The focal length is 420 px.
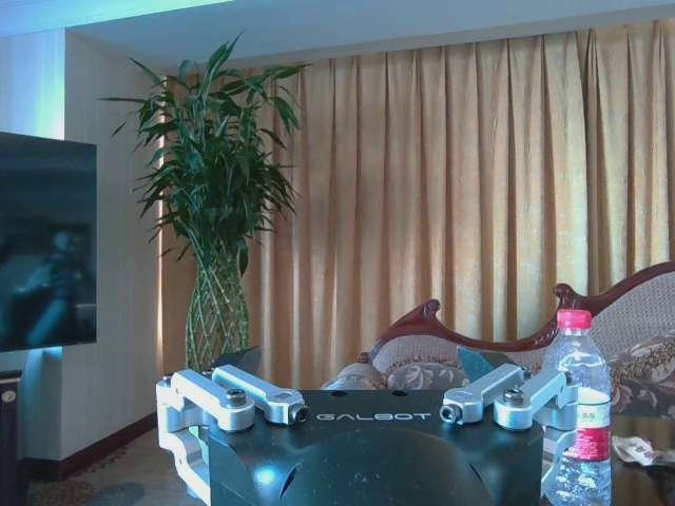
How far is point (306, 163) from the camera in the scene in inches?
103.88

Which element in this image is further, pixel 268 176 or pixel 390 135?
pixel 390 135

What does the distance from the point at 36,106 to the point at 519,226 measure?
2.667 m

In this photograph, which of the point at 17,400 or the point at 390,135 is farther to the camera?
the point at 390,135

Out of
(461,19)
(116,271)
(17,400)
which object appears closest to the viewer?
(17,400)

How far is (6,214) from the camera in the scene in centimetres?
175.3

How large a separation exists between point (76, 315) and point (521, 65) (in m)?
2.672

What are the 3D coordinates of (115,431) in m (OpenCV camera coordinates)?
(-1.305, 1.012, 2.408)

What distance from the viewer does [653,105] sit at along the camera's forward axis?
2.224 metres

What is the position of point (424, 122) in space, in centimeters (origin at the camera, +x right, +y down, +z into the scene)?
(51.2, -81.3, 247.5)

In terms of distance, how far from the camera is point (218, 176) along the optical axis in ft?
6.270

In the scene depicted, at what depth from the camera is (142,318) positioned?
2646 mm

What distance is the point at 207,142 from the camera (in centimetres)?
189.3

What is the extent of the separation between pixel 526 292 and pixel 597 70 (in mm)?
1289

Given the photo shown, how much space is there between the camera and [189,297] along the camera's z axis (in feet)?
8.971

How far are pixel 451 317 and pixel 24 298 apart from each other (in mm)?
2126

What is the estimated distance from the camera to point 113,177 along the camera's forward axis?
7.919 feet

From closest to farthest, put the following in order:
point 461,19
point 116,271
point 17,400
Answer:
point 17,400 → point 461,19 → point 116,271

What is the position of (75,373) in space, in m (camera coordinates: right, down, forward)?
(-1.380, 0.603, 2.158)

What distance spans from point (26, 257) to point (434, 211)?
2.047 meters

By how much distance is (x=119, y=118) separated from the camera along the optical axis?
2.450 m

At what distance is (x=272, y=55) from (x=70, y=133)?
1202mm

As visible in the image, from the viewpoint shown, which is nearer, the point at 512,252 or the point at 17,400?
the point at 17,400
